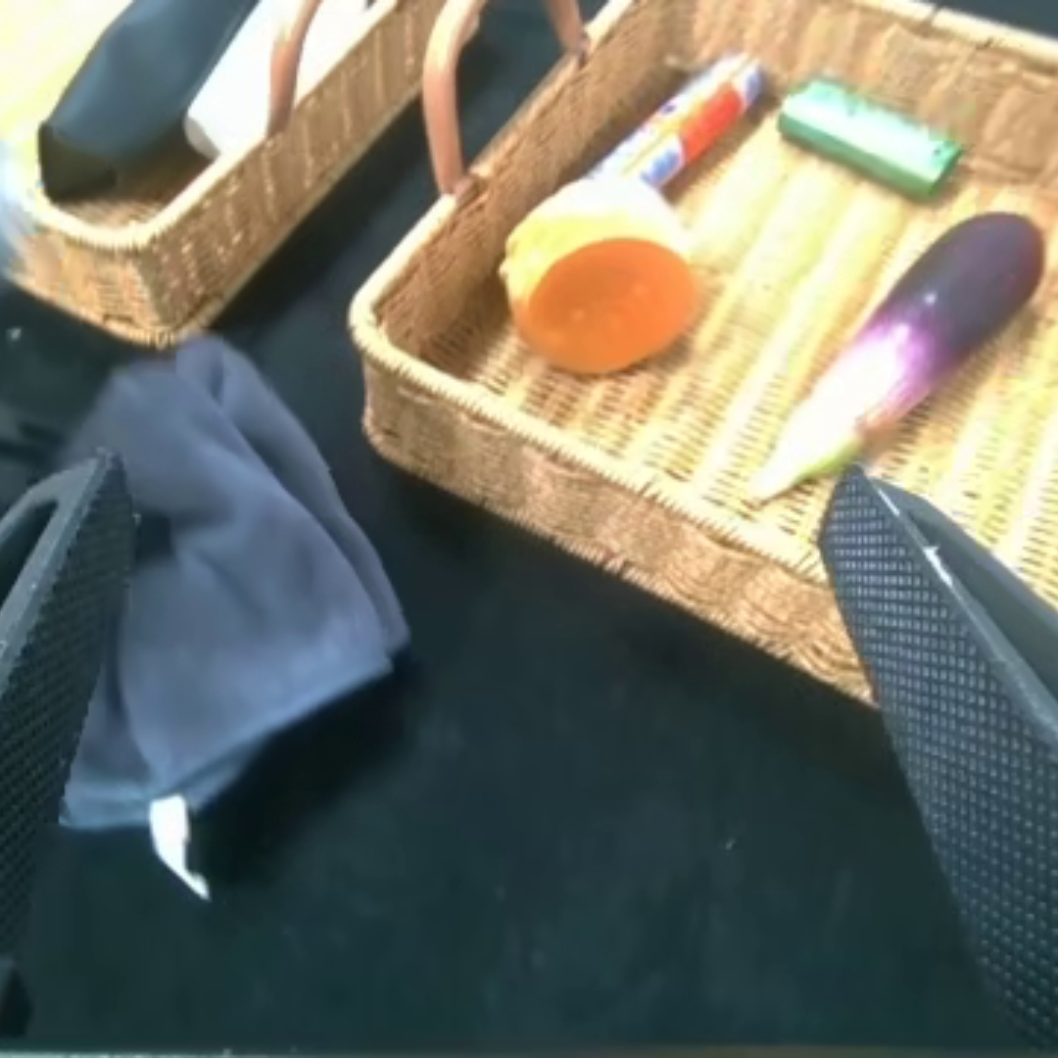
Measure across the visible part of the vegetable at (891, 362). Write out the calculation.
Physical size ≈ 3.4 cm
Edge pixels: (862, 333), (924, 395)
Size in pixels = √((924 − 862)² + (395 − 333)²) = 88 px
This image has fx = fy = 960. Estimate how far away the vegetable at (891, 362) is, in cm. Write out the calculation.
Depth = focal length × physical size ÷ size in pixels = 960 × 3.4 ÷ 88 = 37.1 cm
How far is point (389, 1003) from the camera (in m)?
0.307
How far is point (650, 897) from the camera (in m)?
0.319
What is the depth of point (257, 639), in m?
0.337
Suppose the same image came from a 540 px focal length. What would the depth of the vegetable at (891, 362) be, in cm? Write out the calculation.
Depth = focal length × physical size ÷ size in pixels = 540 × 3.4 ÷ 88 = 20.9 cm
